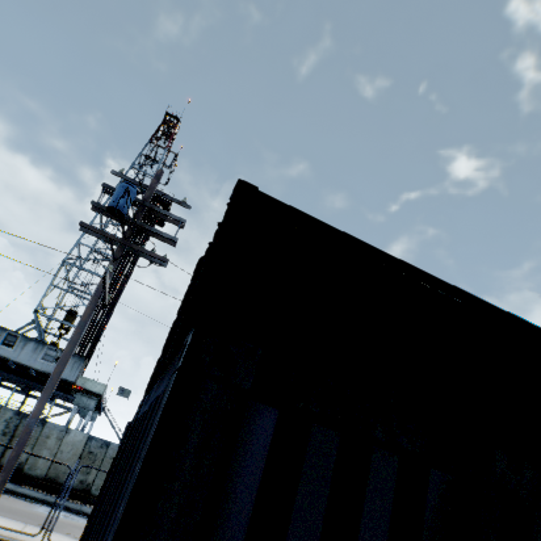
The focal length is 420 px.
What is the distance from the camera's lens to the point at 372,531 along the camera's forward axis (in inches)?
64.1

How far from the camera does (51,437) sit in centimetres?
2205

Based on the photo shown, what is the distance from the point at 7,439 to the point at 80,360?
700 cm

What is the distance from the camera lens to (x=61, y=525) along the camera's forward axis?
14.7 m

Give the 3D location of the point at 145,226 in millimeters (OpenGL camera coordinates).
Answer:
(-3315, 1123, -10973)

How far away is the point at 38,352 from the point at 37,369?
1138 mm

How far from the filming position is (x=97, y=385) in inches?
1116

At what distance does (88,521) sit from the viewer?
5.32 m

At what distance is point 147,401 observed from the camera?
306cm

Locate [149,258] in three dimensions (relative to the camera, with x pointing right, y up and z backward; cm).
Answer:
(-322, 31, -1094)

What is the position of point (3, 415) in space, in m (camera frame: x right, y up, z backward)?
(-14.68, -7.92, -21.65)

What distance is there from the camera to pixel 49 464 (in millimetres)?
21489

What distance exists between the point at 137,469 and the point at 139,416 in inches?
74.4

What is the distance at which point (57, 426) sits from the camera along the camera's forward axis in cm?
2237

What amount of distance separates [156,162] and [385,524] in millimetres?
43821

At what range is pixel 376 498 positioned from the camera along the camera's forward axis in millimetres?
1690
